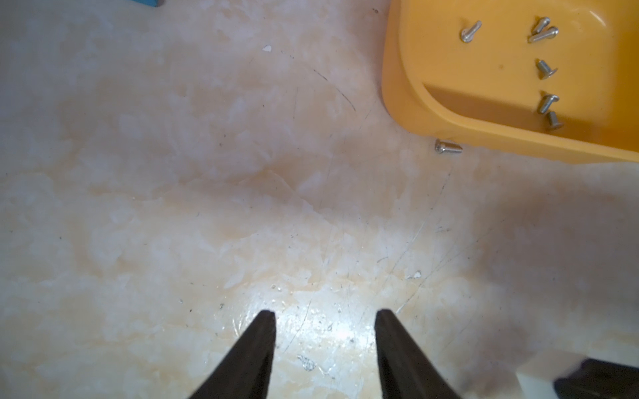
Moving straight along its axis, the tool tip reaches the level of the screw seen at (549, 34) after one hundred eighty-three millimetres.
The lateral offset of the screw seen at (549, 34) from the gripper fingertips is two hundred eight millimetres to the right.
The up/down move of the end effector in its own frame that lines it up with the screw seen at (549, 34) is one hundred twenty-one millimetres up.
